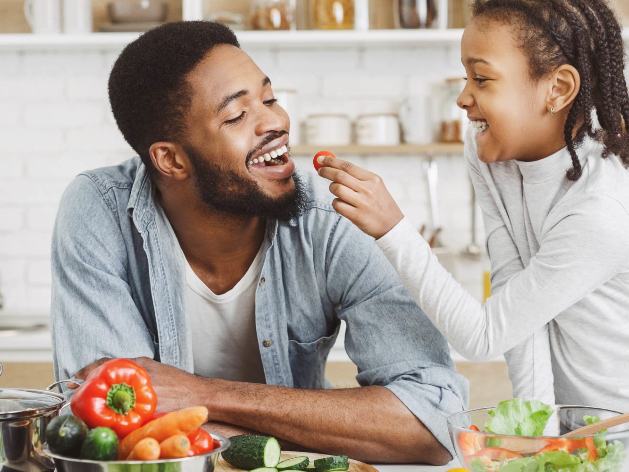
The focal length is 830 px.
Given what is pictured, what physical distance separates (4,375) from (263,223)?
1.28m

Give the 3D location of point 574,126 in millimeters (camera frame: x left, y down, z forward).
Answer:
(-464, -195, 1516)

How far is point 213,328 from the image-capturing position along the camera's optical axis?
68.5 inches

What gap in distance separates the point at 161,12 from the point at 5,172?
91 centimetres

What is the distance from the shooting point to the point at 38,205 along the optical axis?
3177mm

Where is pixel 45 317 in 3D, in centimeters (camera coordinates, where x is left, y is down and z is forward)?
(102, 31, 310)

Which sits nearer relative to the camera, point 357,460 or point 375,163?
point 357,460

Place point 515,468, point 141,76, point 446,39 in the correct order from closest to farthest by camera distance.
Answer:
point 515,468
point 141,76
point 446,39

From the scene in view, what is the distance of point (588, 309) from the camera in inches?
59.4

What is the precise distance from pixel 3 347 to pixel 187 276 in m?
1.12

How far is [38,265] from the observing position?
3.18m

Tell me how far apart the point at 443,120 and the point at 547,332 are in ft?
5.29

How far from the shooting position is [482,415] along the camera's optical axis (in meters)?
1.18

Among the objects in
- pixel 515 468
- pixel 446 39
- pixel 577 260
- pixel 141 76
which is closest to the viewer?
pixel 515 468

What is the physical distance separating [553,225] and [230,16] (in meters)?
1.70

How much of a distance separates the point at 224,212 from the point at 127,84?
342 mm

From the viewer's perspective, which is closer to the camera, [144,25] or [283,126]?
[283,126]

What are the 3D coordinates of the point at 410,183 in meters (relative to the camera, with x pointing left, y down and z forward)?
(-0.37, -0.20, 3.24)

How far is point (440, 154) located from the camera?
3241mm

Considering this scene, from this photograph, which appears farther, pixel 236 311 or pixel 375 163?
pixel 375 163

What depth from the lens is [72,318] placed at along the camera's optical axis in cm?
156

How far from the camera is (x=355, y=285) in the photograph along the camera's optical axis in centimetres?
162

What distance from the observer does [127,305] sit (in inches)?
63.2
